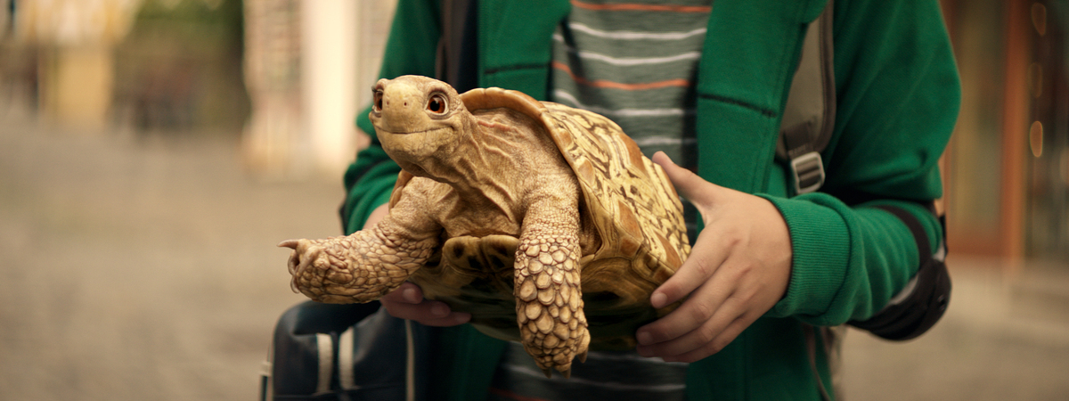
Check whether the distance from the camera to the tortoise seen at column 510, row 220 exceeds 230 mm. Yep.
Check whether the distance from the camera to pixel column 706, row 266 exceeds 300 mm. Yep.
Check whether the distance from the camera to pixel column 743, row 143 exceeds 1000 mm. Nope.
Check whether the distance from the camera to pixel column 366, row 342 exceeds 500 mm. Yep.
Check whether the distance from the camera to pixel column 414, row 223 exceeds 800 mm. Nope.
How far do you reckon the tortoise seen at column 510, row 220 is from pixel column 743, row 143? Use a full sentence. The actual distance between the tortoise seen at column 510, row 220 and pixel column 743, row 143 is close to 24.2 cm.
